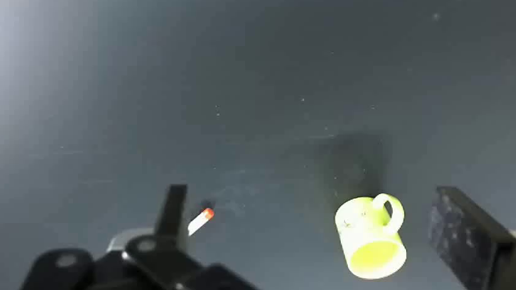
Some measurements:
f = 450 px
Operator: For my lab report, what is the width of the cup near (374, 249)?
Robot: roughly 0.087 metres
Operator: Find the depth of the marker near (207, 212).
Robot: Close to 0.729 metres.
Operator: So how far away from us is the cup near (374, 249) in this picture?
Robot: That's 0.698 metres.
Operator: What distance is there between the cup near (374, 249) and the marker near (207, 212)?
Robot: Approximately 0.266 metres.
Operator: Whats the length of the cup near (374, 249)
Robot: About 0.125 metres.
